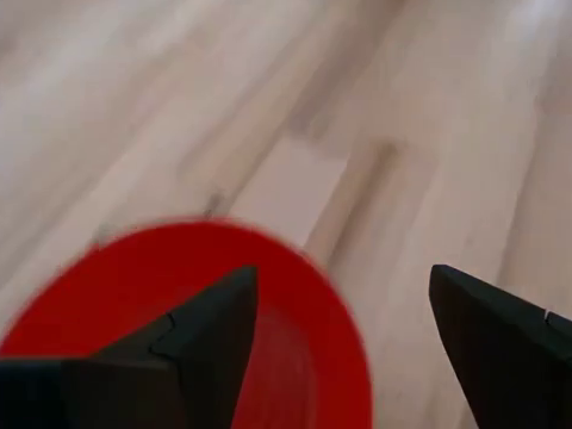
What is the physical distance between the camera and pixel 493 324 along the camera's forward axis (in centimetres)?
7.3

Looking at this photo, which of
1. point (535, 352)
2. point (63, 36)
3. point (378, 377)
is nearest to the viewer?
point (535, 352)

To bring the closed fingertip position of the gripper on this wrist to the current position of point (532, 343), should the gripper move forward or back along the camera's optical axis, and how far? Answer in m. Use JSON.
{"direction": "back", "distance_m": 0.047}

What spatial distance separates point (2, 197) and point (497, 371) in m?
0.23

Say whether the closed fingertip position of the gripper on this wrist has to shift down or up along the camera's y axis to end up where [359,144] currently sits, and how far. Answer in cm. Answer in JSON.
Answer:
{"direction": "up", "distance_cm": 6.0}

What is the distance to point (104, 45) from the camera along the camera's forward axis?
0.25 metres

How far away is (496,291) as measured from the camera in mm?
82

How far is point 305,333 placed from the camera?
0.17m

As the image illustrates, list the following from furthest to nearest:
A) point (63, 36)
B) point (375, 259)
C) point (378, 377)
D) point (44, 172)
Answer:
point (63, 36), point (44, 172), point (375, 259), point (378, 377)

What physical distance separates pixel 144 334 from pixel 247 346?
0.03 m

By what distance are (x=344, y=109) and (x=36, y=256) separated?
180 millimetres

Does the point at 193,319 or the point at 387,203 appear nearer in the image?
the point at 193,319

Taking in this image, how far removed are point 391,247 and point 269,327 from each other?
72 mm

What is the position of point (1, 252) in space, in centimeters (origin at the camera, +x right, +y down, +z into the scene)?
(-13.5, 1.8, 19.1)

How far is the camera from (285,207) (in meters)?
0.20

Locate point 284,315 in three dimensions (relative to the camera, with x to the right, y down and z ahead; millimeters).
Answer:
(0, 44, 170)

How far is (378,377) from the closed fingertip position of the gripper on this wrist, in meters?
0.08

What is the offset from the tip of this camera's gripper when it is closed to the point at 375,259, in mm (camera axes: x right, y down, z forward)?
(27, 2, 81)

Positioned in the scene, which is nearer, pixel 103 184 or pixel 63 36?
pixel 103 184

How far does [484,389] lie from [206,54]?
9.45 inches

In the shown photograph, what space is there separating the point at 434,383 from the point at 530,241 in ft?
0.30

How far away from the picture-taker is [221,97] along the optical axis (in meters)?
0.23

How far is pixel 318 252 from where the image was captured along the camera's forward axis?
0.19 meters

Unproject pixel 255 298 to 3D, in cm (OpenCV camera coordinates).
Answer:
(-0.8, 2.3, 10.5)

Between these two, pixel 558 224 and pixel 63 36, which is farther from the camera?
pixel 63 36

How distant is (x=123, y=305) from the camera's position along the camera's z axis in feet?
0.57

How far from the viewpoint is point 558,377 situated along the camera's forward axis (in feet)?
0.18
